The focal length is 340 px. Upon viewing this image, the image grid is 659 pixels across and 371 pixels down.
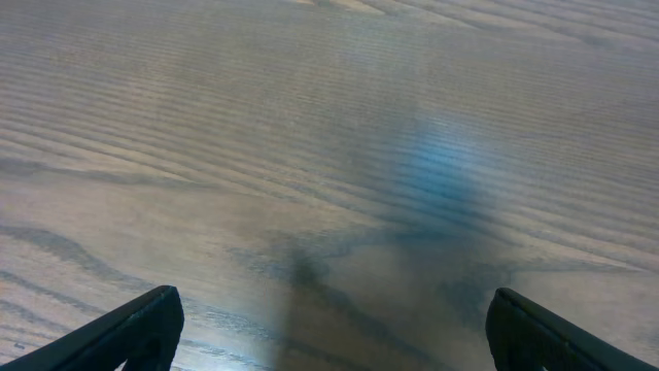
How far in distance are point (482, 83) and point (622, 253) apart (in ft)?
0.45

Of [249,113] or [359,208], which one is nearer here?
[359,208]

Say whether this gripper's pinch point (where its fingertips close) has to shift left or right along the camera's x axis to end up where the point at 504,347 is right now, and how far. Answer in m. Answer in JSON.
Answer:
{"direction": "right", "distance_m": 0.046}

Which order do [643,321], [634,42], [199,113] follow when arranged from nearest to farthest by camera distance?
[643,321] < [199,113] < [634,42]

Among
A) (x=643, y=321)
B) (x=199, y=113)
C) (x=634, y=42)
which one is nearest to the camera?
(x=643, y=321)

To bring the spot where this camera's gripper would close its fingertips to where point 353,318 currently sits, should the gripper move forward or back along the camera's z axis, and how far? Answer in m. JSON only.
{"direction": "forward", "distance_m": 0.082}

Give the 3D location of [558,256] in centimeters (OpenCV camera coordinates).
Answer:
(13.0, 4.0, 19.0)

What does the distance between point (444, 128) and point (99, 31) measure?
0.945 ft

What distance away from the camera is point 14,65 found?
0.26 metres

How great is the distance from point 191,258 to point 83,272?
0.06 meters

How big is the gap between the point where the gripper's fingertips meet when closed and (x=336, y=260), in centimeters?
9.6

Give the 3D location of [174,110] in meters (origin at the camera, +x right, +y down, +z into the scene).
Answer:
(-0.113, -0.054, 0.238)

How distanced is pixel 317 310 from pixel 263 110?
13.9 cm

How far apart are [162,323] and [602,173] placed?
255 mm

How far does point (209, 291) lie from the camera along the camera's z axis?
0.605 ft

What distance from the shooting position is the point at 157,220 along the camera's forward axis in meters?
0.20

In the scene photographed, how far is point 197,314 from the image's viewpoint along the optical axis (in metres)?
0.18

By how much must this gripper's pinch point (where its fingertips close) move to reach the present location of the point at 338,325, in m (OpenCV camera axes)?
(0.004, 0.040, 0.081)

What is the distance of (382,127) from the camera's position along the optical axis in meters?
0.23

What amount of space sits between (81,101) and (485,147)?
0.947 feet

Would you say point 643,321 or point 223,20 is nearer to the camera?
point 643,321

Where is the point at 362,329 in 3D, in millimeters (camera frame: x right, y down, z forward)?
(16, 75, 175)

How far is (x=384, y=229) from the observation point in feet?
0.65

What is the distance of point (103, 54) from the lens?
0.864ft

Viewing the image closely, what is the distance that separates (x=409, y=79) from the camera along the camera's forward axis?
0.811ft

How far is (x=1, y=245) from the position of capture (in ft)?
0.65

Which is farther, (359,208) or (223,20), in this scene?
(223,20)
